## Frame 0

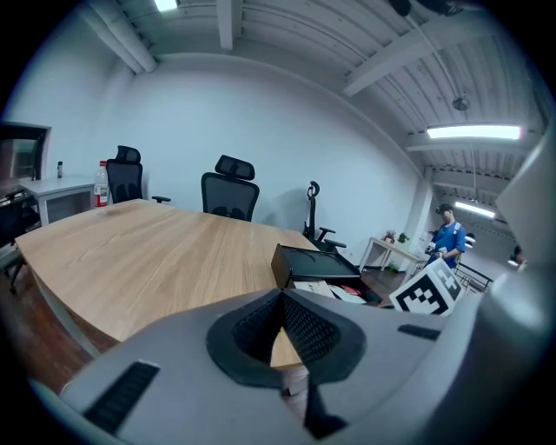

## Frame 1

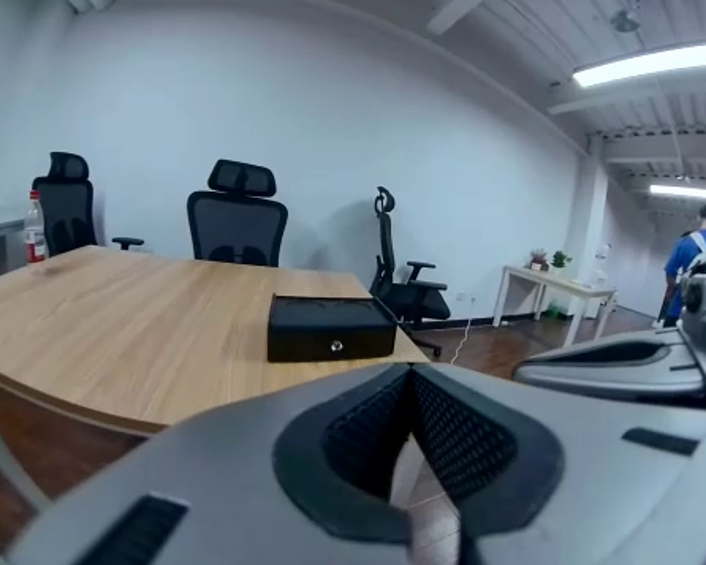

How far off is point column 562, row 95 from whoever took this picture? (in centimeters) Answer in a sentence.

It's about 148.3 centimetres away.

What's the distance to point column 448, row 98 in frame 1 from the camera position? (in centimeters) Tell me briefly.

162.2 centimetres or so.

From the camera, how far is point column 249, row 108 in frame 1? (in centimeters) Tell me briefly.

141.2 centimetres, roughly.

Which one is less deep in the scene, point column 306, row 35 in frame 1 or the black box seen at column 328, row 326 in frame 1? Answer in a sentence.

The black box seen at column 328, row 326 in frame 1 is closer.

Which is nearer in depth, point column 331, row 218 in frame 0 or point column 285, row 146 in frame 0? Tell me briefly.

Going with point column 285, row 146 in frame 0.

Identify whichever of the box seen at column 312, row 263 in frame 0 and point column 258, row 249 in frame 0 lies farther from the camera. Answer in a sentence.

Point column 258, row 249 in frame 0 is farther.

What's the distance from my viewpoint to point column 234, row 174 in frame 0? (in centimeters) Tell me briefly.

About 110.8 centimetres from the camera.

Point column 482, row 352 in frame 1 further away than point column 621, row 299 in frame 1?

no

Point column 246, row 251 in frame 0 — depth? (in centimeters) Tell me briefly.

Estimated at 47.4 centimetres.

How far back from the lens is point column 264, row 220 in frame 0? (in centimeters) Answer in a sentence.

The depth is 171.0 centimetres.

